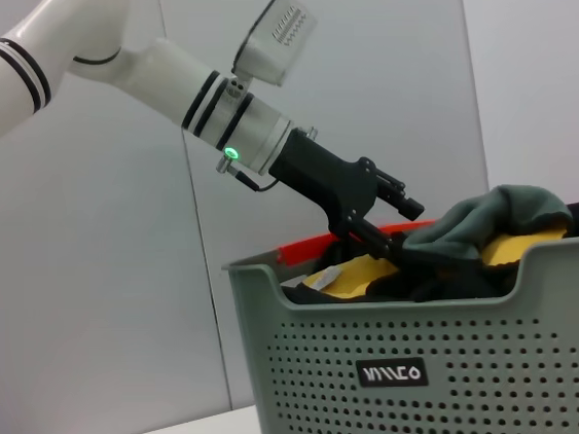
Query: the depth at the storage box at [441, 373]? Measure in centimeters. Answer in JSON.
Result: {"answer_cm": 44.4}
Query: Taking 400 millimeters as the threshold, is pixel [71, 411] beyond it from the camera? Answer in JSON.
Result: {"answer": true}
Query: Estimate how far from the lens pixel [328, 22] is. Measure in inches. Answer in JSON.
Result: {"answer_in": 29.9}
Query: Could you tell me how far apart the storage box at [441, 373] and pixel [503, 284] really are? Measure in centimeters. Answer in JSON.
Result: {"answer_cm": 7.7}
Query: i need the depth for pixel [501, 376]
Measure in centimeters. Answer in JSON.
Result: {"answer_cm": 42.4}
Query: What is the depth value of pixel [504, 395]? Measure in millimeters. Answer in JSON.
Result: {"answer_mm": 425}
